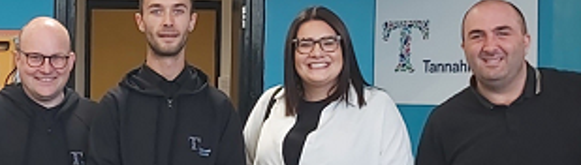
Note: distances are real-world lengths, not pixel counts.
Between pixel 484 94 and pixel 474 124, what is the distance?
0.11m

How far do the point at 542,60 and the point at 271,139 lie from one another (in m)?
2.17

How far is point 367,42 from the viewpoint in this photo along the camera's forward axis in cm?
499

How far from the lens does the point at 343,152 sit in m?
2.62

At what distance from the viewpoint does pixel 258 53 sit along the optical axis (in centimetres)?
494

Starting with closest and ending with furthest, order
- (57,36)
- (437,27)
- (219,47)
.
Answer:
(57,36) → (437,27) → (219,47)

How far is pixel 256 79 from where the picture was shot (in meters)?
4.95

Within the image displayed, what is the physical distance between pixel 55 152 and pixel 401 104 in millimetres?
2639

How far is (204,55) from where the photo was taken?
8762mm

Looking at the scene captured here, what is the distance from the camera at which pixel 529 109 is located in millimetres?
2748

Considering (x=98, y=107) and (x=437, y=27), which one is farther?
(x=437, y=27)

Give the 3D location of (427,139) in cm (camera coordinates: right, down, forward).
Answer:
(39, 17, 286)

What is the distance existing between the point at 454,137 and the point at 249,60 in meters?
2.34

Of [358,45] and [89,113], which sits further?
[358,45]

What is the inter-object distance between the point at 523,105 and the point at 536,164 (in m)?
0.17

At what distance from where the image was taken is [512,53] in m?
2.73

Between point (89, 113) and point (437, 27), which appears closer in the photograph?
point (89, 113)

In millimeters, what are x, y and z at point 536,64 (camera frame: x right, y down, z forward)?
(1114, -81, 4560)

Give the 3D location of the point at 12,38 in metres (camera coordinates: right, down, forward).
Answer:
(-1.40, -0.23, 4.74)

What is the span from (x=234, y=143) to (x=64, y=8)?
249cm

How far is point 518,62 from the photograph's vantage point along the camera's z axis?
2747 millimetres

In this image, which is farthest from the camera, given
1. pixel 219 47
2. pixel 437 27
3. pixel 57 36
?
pixel 219 47

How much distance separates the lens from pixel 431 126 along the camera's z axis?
2.86 meters
